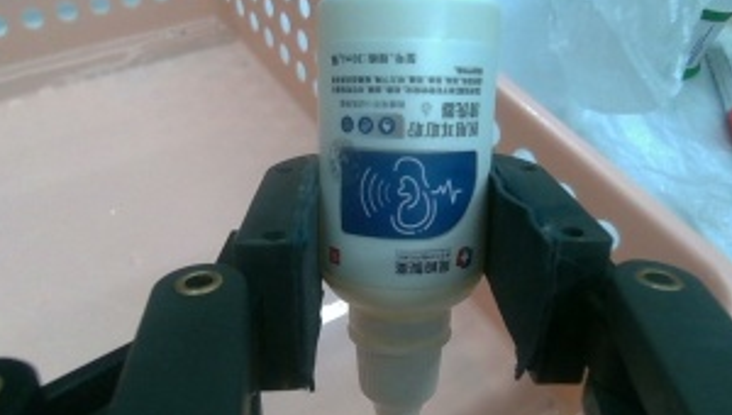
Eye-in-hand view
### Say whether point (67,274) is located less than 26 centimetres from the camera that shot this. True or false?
true

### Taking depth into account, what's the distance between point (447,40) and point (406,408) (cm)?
It's about 7.2 centimetres.

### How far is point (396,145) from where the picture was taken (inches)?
Looks like 3.6 inches.

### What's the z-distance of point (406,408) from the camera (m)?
Maybe 0.108 metres.

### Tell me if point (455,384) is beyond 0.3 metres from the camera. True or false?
false

